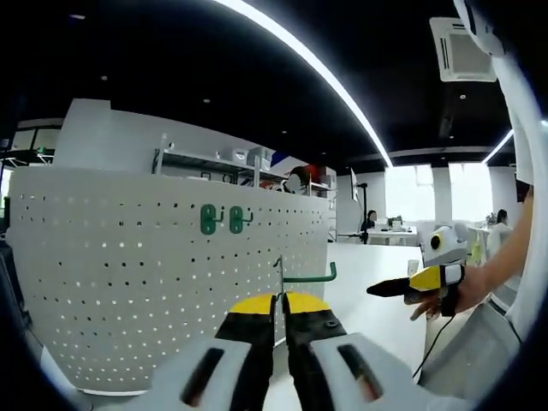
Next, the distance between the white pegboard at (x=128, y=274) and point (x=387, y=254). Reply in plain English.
Just about 160.9 centimetres.
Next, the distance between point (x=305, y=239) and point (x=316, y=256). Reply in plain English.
Just about 7.9 centimetres.
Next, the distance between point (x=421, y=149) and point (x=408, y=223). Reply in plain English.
Just about 219.3 centimetres.
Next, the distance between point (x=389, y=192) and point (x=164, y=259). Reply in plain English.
Just about 581.1 centimetres.
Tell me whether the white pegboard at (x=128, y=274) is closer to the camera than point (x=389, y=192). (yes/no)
yes
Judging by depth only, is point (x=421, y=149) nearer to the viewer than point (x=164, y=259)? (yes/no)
no
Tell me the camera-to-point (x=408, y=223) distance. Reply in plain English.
About 423.2 centimetres.
